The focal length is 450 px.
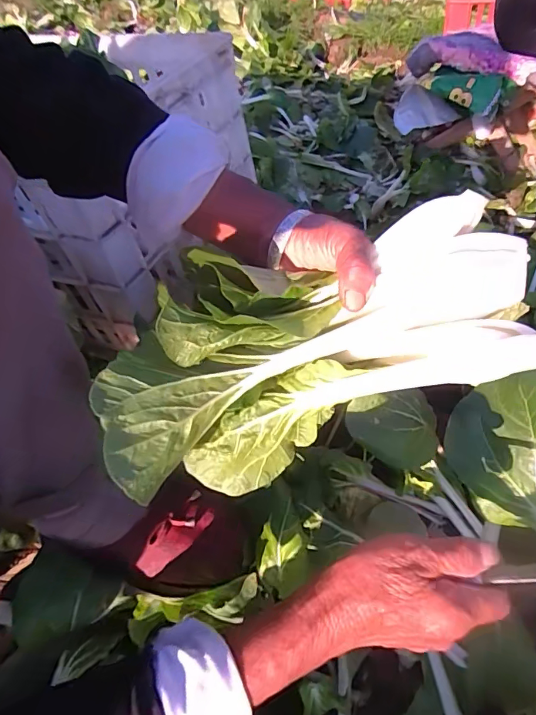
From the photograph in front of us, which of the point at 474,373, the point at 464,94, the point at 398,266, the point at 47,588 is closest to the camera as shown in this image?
the point at 474,373

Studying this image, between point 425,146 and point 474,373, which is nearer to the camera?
point 474,373

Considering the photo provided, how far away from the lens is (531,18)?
2.125ft

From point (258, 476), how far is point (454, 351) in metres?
0.147

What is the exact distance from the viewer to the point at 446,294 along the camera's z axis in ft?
0.840

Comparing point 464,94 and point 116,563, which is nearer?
point 116,563

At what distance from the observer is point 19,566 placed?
52.1cm

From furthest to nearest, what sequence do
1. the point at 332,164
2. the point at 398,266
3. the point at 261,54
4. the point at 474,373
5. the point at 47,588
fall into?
the point at 261,54
the point at 332,164
the point at 47,588
the point at 398,266
the point at 474,373

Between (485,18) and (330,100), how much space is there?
0.418 metres

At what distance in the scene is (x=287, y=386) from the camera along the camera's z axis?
280 mm

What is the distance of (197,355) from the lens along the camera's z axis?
0.276 m

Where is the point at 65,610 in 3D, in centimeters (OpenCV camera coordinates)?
(-16.8, 21.4, 42.2)

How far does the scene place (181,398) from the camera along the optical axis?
266 millimetres

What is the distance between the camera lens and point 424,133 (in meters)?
0.946

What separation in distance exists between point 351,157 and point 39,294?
840mm

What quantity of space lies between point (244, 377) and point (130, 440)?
0.070 m

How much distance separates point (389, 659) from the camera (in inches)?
16.22

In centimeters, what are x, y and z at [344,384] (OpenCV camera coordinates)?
(4.7, 1.5, 26.1)

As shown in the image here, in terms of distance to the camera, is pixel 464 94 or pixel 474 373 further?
pixel 464 94

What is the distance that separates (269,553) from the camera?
40.9 centimetres

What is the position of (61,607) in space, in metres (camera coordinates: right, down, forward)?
(-0.171, 0.212, 0.421)

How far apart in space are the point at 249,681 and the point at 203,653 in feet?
0.091

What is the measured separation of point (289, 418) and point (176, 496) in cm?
24.4
